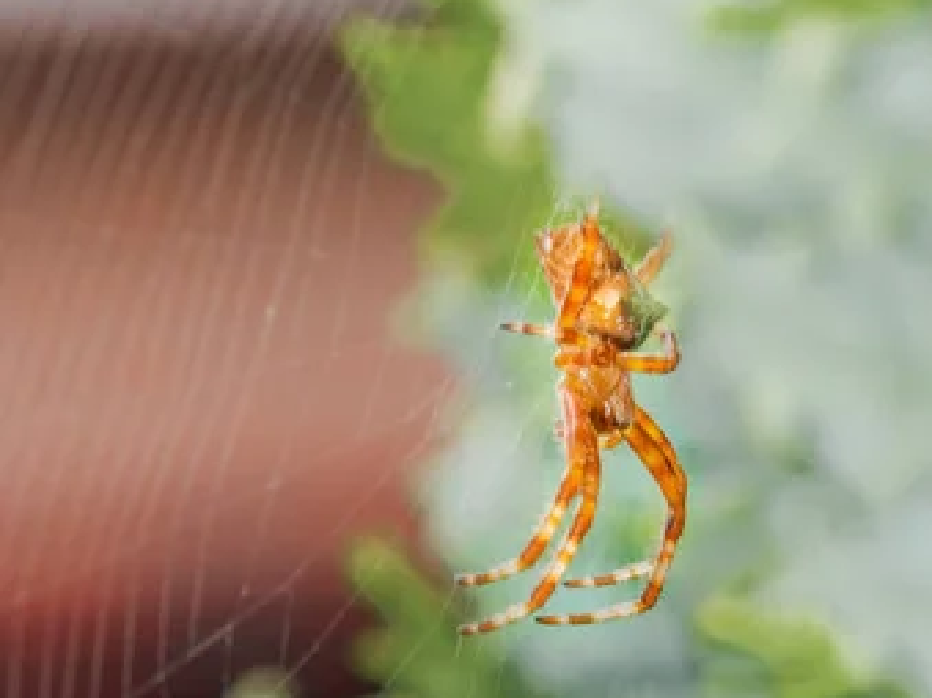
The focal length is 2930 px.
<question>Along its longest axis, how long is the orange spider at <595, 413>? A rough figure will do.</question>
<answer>about 2 centimeters</answer>
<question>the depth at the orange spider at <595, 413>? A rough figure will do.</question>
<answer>about 15 centimeters</answer>
